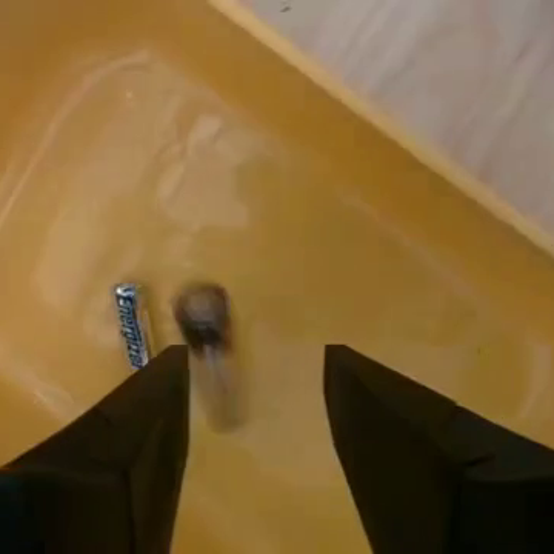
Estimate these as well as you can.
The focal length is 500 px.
(1) What's the horizontal offset of the yellow tray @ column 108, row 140 from the tool tip in this view? Answer in a sentence.
Solution: To line the gripper up with the yellow tray, it needs to move 0.041 meters to the left.
(2) From the fingertips, how far forward (along the gripper axis) is the yellow tray? Answer in a sentence.
Solution: Projected onto the approach axis, the distance from the fingertips to the yellow tray comes to 0.060 meters.
(3) How long is a straight line from the fingertips to the silver battery @ column 133, row 313? Answer in a sentence.
Solution: The gap between the jaw tips and the silver battery @ column 133, row 313 is about 0.059 meters.
(4) How big a vertical shift, in the gripper's own frame, aims the gripper at the yellow tray? Answer in a sentence.
Solution: The vertical component of the yellow tray's offset from the gripper axis, in the wrist image, is 0.044 meters up.
